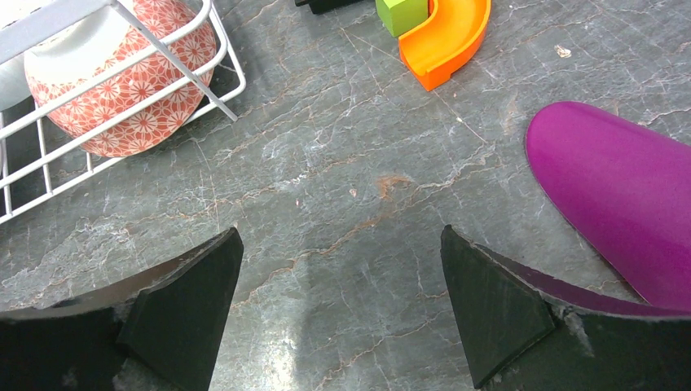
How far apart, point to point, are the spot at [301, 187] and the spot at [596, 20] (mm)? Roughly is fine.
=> 195 millimetres
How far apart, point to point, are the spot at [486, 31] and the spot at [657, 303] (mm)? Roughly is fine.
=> 167 millimetres
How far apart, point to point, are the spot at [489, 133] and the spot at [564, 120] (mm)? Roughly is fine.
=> 35 millimetres
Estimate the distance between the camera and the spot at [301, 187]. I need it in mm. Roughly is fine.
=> 207 millimetres
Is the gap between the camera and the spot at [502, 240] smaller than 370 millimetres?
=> Yes
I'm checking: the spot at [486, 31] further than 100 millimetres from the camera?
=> Yes
